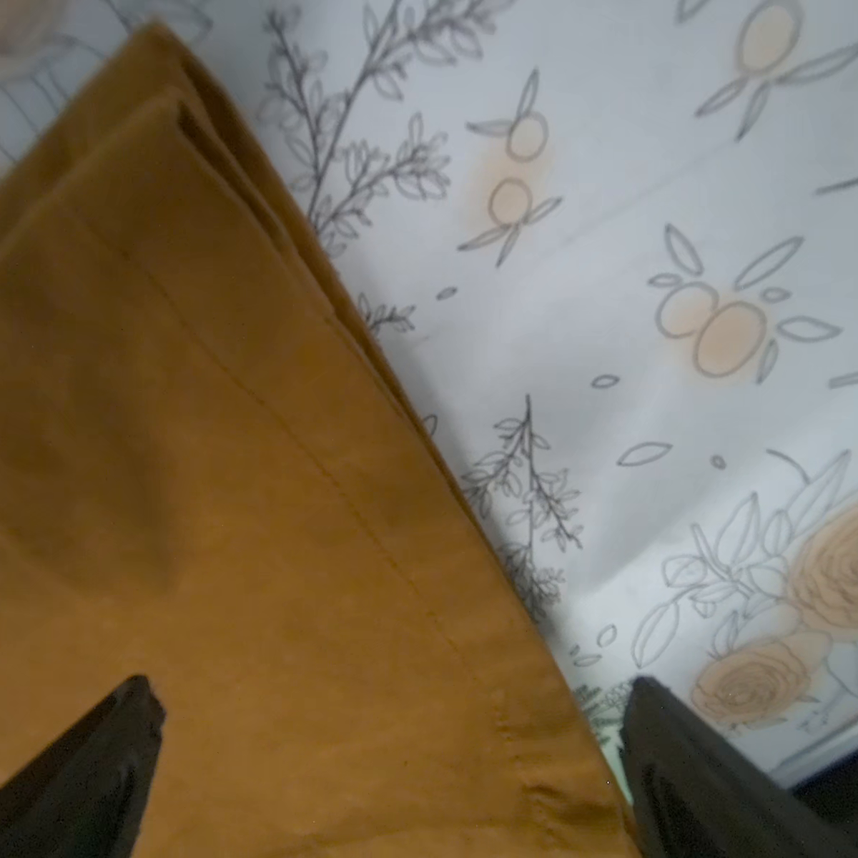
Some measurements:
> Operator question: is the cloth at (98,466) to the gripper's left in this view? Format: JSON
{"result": true}
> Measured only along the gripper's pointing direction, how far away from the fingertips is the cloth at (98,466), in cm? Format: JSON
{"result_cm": 2.4}
